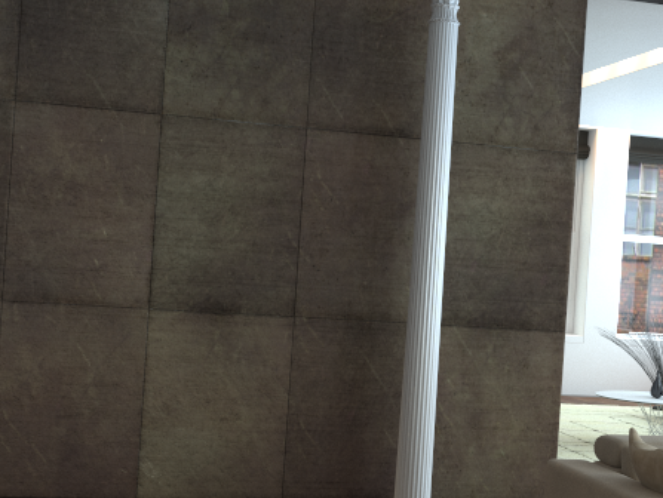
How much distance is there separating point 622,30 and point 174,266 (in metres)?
3.67

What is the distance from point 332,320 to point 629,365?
27.2 feet

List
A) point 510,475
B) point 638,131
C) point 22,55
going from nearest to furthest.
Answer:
point 22,55
point 510,475
point 638,131

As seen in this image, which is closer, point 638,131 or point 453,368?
point 453,368

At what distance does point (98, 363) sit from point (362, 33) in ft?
7.28

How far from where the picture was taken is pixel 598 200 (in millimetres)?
14523

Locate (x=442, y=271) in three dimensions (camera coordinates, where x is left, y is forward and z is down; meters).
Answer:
(-0.59, 6.89, 0.12)

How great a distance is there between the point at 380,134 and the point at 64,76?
65.0 inches

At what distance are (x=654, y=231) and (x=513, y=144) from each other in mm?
8272

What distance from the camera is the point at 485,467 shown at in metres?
7.22

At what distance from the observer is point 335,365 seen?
23.2 ft

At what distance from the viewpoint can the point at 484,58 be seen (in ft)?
23.7

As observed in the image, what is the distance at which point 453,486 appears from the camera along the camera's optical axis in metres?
7.18

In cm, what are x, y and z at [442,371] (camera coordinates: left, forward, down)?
(-61, 717, 67)

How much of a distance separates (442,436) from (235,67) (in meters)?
2.28

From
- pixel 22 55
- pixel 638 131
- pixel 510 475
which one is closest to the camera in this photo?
pixel 22 55

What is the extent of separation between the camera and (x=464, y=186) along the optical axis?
7.19 meters

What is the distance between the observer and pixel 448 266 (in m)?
7.17

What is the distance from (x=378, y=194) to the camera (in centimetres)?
710

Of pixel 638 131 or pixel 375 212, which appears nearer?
pixel 375 212

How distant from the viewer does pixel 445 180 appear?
6878 mm

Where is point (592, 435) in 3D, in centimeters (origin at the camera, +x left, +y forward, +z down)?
(-216, 1075, 155)
